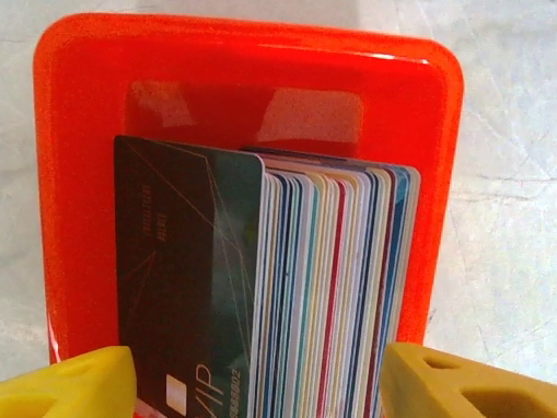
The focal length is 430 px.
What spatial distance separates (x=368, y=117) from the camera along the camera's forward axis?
134 millimetres

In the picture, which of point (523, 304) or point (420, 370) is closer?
point (420, 370)

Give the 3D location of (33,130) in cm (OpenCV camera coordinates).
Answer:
(-7.6, -2.4, 12.8)

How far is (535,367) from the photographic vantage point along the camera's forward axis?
0.172 metres

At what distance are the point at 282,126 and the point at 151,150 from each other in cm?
4.6

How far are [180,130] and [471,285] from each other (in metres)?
0.116

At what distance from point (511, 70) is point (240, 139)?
9.0cm

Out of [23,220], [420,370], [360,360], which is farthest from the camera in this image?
[23,220]

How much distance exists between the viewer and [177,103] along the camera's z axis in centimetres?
12.5

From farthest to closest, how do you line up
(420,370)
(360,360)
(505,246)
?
1. (505,246)
2. (360,360)
3. (420,370)

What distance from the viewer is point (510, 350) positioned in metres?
0.169

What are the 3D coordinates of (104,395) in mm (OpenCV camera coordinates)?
(-31, 34, 75)

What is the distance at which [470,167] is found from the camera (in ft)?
0.488

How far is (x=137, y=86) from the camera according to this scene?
123 millimetres

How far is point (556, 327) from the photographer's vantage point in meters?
0.169

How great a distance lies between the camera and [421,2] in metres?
0.133

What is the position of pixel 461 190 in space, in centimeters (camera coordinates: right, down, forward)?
(6.2, -0.6, 15.0)

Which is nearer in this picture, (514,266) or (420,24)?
(420,24)

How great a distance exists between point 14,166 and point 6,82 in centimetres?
2.6

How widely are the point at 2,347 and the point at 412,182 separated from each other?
14.5cm

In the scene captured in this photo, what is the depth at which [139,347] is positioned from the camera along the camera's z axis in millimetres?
123

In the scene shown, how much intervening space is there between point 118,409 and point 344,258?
5.9cm

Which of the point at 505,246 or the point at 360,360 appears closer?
the point at 360,360
